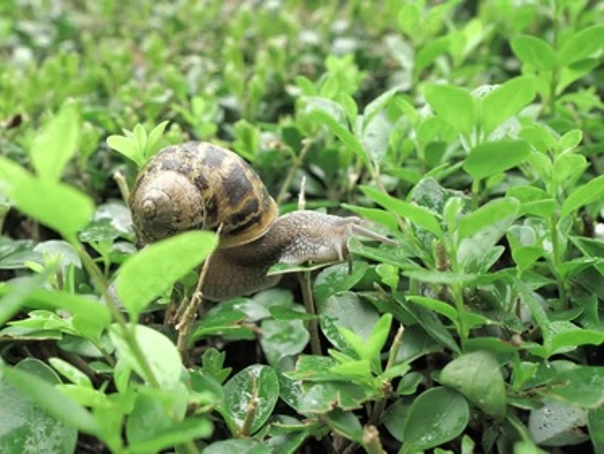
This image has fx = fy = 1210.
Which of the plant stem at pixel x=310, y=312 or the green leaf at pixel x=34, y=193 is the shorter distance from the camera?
the green leaf
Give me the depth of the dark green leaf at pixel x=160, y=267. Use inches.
8.7 inches
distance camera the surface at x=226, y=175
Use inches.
12.6 inches
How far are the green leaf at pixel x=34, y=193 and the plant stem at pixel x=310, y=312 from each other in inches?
4.1 inches
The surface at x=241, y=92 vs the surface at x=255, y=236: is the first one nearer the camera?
nope
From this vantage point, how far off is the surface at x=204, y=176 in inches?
12.5 inches
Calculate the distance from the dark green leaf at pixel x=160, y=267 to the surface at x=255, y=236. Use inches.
4.2 inches
